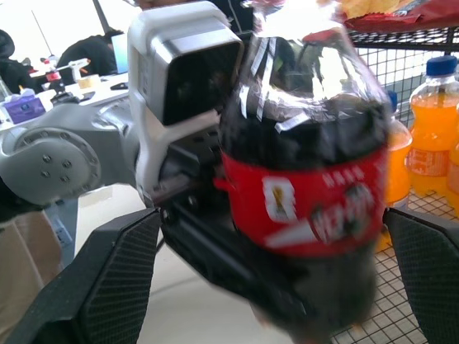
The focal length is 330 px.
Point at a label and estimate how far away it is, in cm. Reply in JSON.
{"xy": [424, 162], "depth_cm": 37.8}
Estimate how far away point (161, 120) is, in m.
0.153
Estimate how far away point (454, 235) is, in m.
0.072
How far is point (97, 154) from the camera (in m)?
0.221
